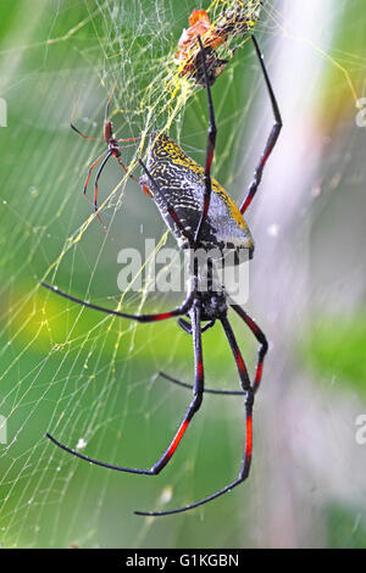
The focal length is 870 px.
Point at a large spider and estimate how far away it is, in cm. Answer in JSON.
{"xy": [199, 231], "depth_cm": 14.2}
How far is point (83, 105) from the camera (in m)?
0.174
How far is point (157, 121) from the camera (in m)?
0.156
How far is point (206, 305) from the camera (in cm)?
15.9
